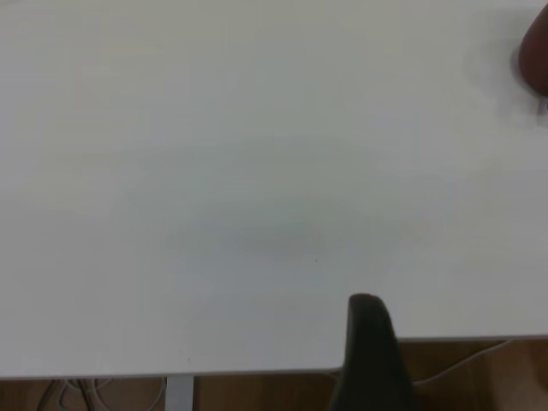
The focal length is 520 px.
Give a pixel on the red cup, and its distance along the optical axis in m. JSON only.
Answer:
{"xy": [535, 51], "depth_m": 0.537}

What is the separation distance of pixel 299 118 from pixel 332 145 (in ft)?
0.156

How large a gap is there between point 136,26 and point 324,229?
323 mm

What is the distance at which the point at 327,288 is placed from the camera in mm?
481

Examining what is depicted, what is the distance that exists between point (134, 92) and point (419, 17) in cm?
33.3

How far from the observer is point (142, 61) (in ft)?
1.917

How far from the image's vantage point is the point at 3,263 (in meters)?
0.493

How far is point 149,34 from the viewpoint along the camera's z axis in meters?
0.599

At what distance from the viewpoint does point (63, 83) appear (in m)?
0.573

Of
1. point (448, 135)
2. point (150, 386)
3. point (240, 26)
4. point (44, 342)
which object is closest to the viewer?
point (44, 342)

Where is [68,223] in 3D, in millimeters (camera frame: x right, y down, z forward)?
(-203, 12, 508)

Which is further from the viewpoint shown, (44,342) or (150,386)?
(150,386)

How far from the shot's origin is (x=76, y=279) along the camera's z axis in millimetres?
486

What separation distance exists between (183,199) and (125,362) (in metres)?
0.160

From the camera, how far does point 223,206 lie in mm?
514

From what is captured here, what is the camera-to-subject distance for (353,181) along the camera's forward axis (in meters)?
0.524

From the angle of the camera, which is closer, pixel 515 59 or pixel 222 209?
pixel 222 209

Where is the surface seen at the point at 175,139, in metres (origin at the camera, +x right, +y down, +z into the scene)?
(-0.108, -0.075, 0.544)
